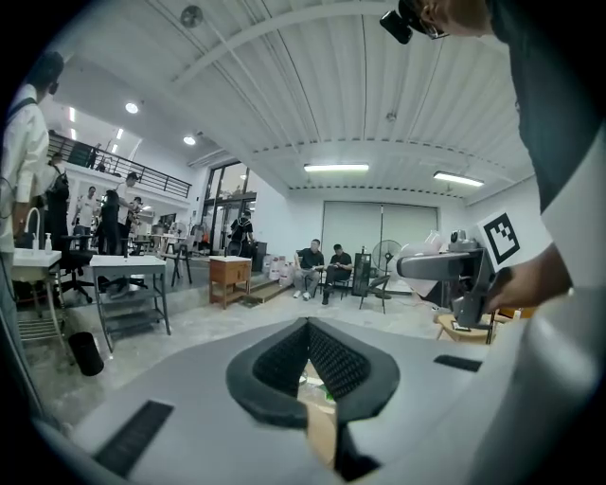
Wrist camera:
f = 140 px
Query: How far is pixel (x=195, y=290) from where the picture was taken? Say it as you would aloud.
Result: one hundred seventy-four centimetres
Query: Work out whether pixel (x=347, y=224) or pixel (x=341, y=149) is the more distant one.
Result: pixel (x=347, y=224)
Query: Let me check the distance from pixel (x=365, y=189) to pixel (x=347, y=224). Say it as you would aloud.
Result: one hundred eleven centimetres
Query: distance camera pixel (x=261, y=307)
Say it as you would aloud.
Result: two hundred twenty centimetres
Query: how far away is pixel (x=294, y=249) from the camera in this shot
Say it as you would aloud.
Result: four hundred twenty-two centimetres
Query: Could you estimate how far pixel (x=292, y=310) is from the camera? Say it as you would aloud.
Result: two hundred twenty-three centimetres
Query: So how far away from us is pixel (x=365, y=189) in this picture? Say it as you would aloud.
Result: three hundred seventy centimetres
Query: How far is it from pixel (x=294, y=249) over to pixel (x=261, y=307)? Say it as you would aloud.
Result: two hundred twenty-four centimetres
